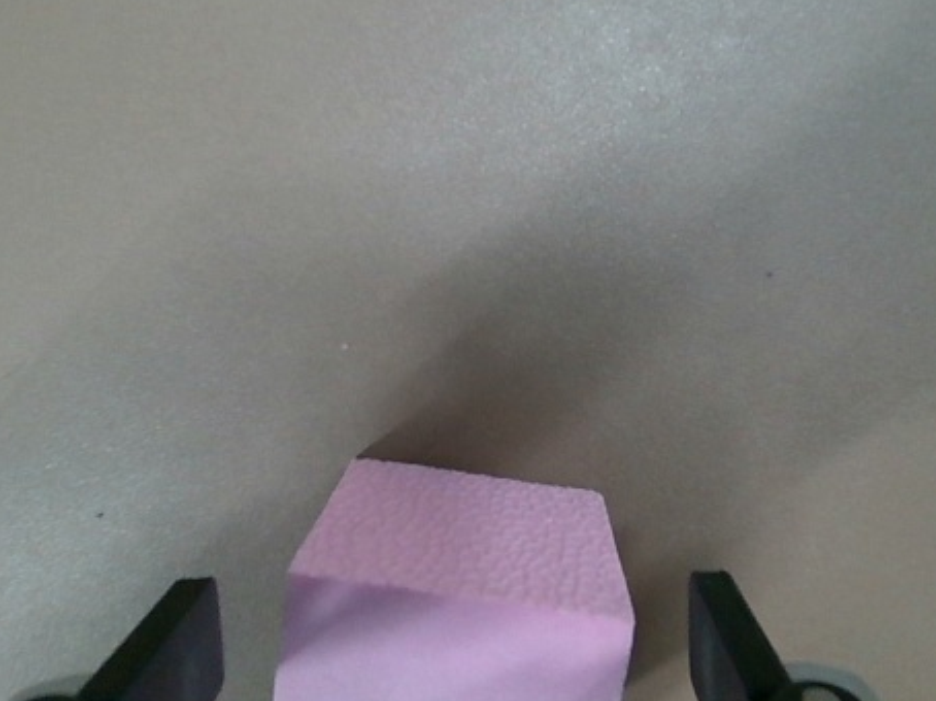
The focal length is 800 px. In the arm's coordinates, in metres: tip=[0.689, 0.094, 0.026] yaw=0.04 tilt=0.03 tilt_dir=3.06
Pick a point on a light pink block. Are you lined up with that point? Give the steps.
Light pink block: pixel (460, 615)
Spot straight below the gripper: (457, 584)
Gap right in the picture: about 0.003 m
Gap up in the picture: about 0.008 m (as if seen from straight overhead; perspective puts the point's pixel below the landing spot)
Picture right, in the arm's axes = (cos(yaw), sin(yaw)) = (cos(0.04), sin(0.04)) = (0.999, 0.040)
Picture up, in the arm's axes = (-sin(yaw), cos(yaw)) = (-0.040, 0.999)
Move = gap right * picture right + gap up * picture up = 0.003 * (0.999, 0.040) + 0.008 * (-0.040, 0.999) = (0.003, 0.008) m
New position = tip + move = (0.689, 0.094) + (0.003, 0.008) = (0.692, 0.102) m
Distance to move = sqrt(0.003^2 + 0.008^2) = 0.009 m
Lined up (within 0.02 m)? 0.009 < 0.02, so yes
